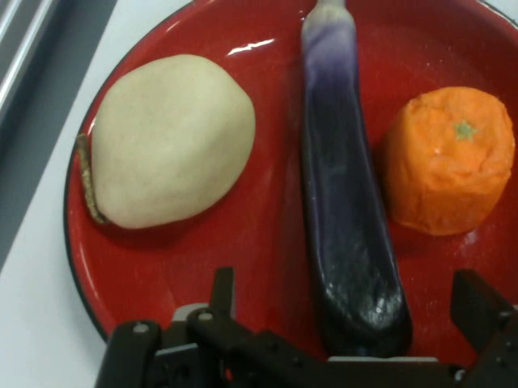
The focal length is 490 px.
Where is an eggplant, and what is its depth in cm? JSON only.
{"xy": [347, 219], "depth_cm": 21.2}
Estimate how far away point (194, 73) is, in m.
0.220
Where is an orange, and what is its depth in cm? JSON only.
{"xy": [447, 160], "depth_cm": 19.7}
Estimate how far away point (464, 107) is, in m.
0.205
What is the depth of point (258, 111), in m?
0.282
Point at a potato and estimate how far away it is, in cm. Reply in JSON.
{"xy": [166, 141], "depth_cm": 21.2}
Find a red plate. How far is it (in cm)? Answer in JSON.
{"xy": [275, 219], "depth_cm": 25.7}
